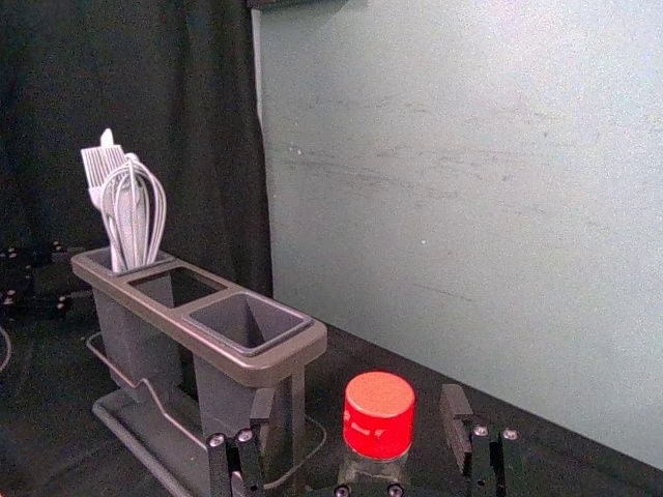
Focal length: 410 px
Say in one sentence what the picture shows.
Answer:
The picture shows a robot gripper's view of a red-lidded container beside a utensil holder on a black surface.
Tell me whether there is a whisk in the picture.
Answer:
Yes, there is a whisk.
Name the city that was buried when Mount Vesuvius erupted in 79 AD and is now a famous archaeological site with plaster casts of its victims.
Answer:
The city was Pompeii.
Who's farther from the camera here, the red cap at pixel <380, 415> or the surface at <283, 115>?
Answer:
The surface at <283, 115>
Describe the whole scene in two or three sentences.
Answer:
A dark utensil caddy with pale kitchen utensils in its far compartment stands on a black surface, next to a clear container with a red lid. The container sits between two black gripper fingers at the bottom of the view. Behind them are a black curtain and a pale, scuffed wall or panel.
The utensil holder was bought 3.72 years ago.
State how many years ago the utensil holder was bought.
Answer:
The utensil holder was bought 3.72 years ago.
